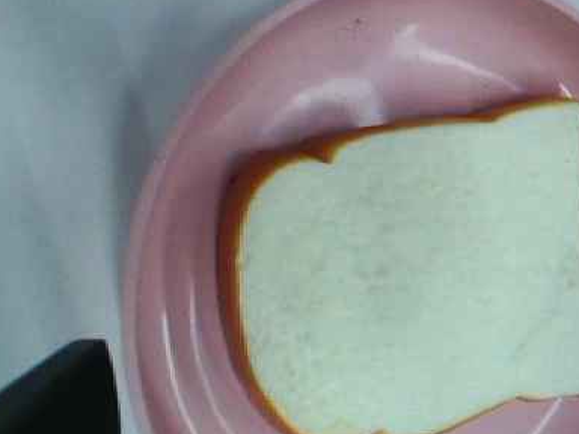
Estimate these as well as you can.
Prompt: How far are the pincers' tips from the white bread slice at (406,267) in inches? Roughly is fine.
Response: 4 in.

